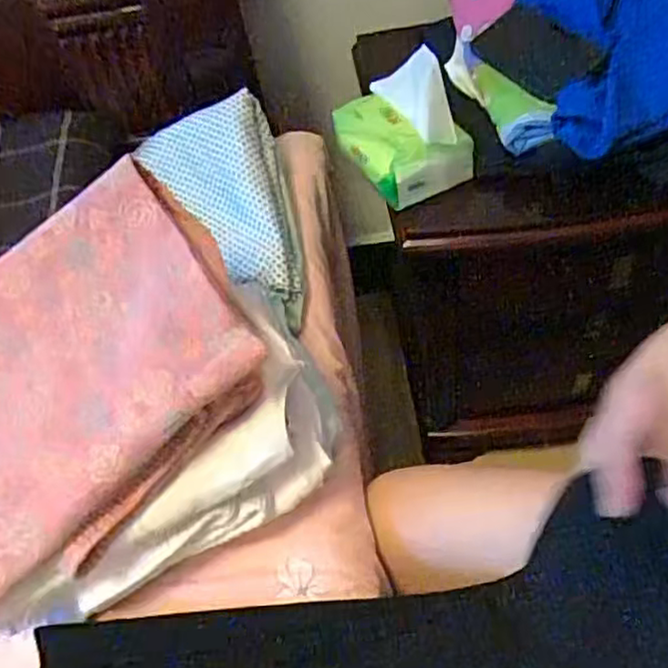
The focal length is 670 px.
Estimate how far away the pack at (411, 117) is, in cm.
69.9
